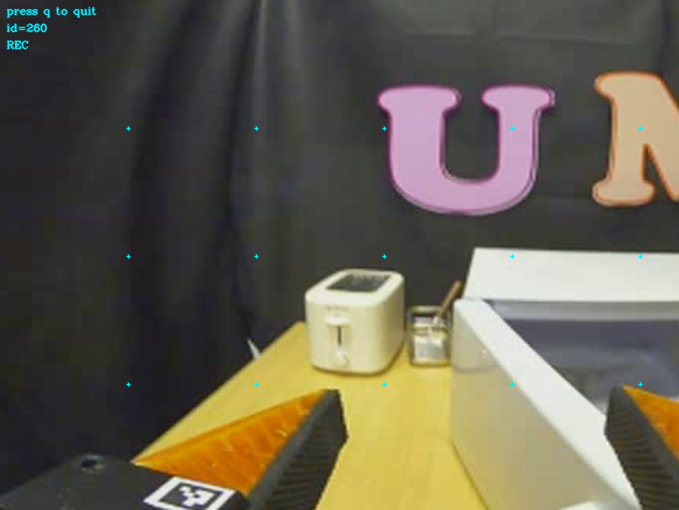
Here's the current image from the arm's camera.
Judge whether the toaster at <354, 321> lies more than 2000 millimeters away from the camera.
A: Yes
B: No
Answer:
B
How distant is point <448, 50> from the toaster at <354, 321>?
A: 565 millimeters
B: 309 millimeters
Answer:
A
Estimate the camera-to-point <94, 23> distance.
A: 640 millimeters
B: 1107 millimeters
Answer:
A
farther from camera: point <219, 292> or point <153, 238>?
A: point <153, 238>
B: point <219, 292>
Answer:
B
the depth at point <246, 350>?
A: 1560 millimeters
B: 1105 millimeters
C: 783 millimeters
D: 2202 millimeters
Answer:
B
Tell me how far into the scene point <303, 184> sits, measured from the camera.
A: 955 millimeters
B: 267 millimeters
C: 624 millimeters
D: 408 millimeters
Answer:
A
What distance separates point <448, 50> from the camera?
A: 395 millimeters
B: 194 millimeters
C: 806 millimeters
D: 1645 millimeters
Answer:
C
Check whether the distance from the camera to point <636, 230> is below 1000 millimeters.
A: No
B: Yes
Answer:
B
